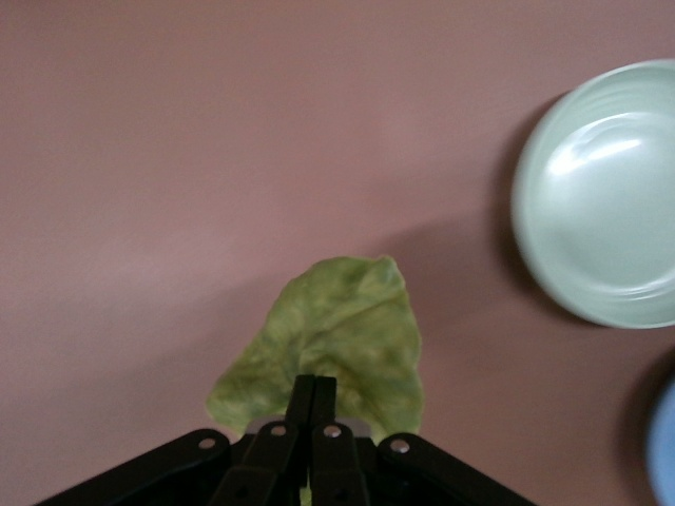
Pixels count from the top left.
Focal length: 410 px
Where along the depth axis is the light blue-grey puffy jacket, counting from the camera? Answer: I can't find the light blue-grey puffy jacket in this picture.
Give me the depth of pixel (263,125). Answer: about 33.4 centimeters
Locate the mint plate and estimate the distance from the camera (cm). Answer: (605,211), 33.3 centimeters
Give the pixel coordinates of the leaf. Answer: (338,337)
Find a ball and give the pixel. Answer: I can't answer that: there isn't a ball in the photo.
